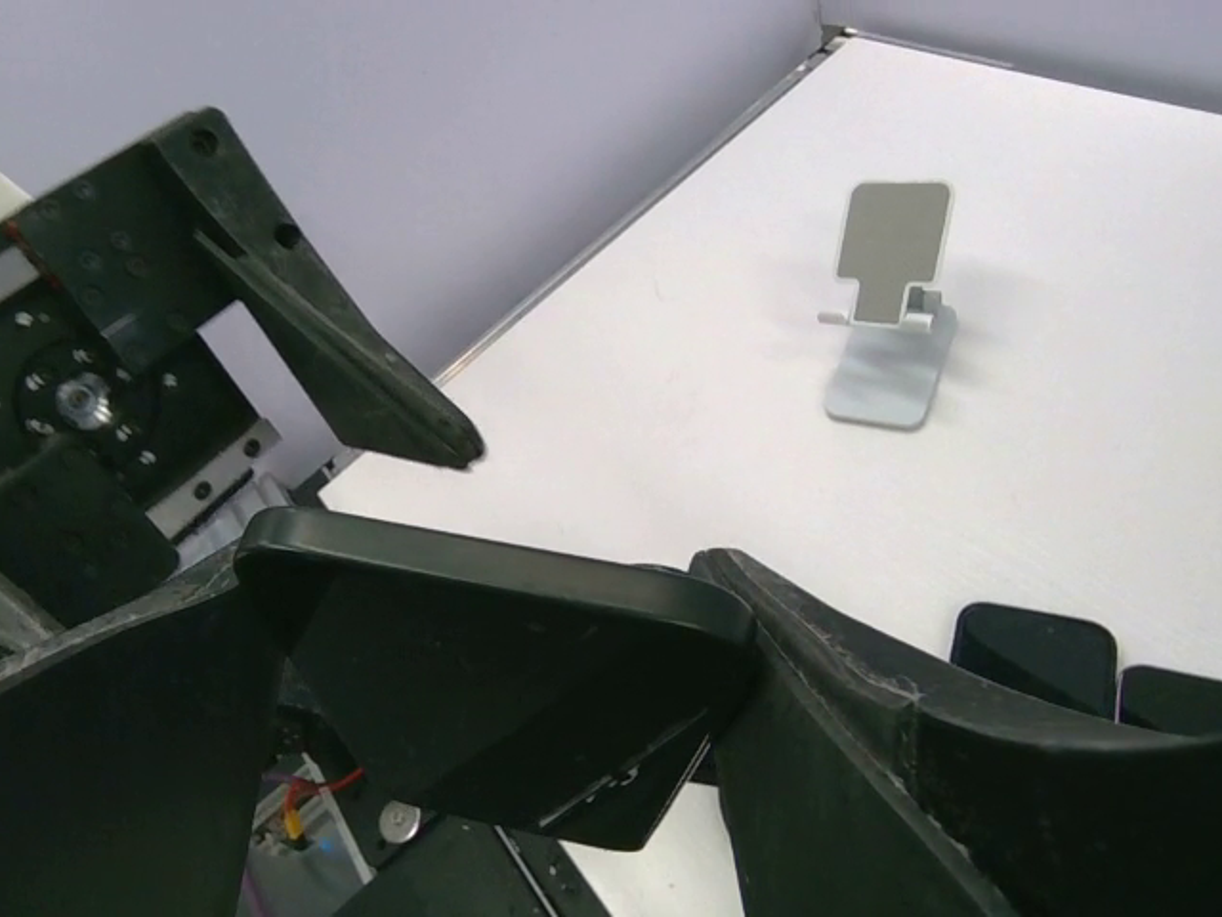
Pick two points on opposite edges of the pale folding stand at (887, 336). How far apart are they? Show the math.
Actual span: about 16.0 cm
Opposite edges: (887, 184), (887, 426)
Span in pixels = 426 - 184 = 242 px
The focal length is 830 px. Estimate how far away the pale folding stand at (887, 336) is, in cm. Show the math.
Depth = focal length * actual span / span in pixels = 830 * 16.0 / 242 = 54.9 cm
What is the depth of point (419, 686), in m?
0.117
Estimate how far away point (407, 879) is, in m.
0.518
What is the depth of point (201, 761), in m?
0.101
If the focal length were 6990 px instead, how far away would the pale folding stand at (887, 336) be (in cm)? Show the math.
Depth = focal length * actual span / span in pixels = 6990 * 16.0 / 242 = 462.1 cm
